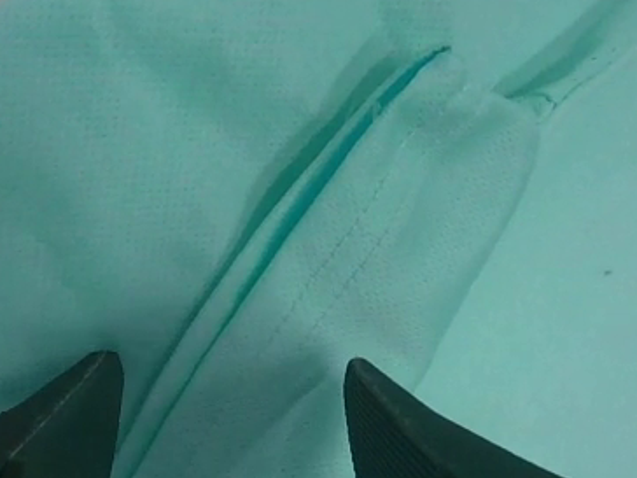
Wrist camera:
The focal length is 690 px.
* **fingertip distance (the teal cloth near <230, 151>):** 4.8 centimetres
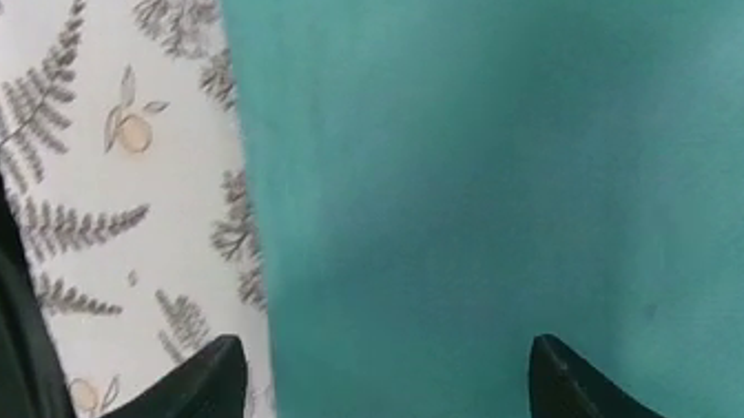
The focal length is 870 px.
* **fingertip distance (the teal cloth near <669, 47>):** 6.7 centimetres
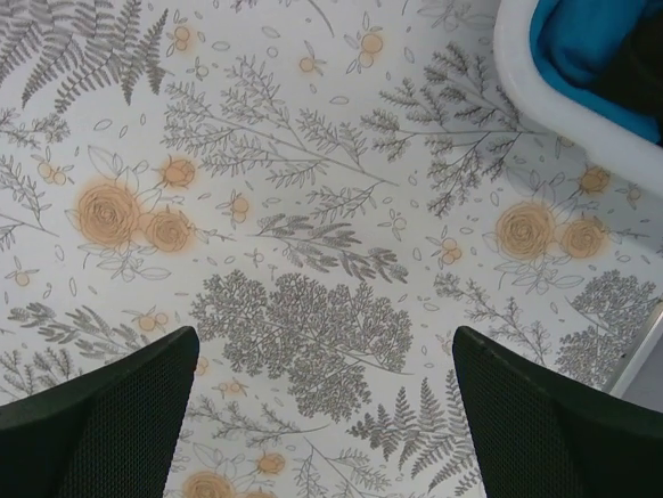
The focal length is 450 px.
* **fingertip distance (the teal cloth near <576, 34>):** 18.0 centimetres
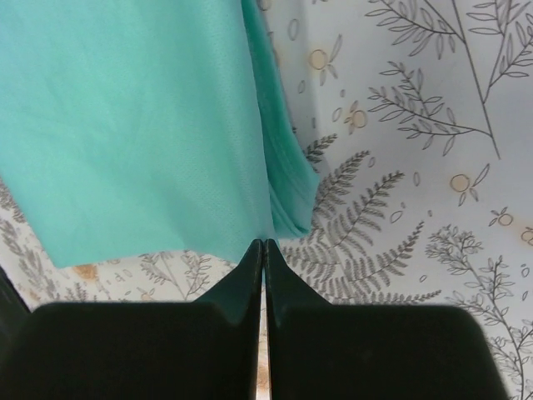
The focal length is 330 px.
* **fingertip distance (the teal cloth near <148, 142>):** 9.6 centimetres
